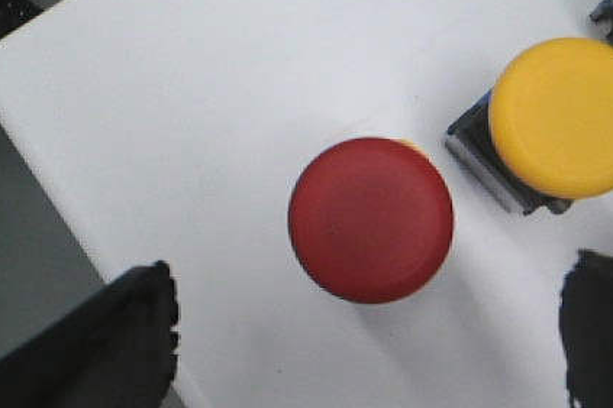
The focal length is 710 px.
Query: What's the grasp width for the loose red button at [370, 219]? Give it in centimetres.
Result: Roughly 3.8 centimetres.
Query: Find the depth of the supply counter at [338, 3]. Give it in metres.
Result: 0.245 metres from the camera.
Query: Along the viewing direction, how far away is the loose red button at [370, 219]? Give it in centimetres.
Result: It's about 16.0 centimetres away.
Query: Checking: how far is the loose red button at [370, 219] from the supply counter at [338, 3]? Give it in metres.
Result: Roughly 0.108 metres in a straight line.
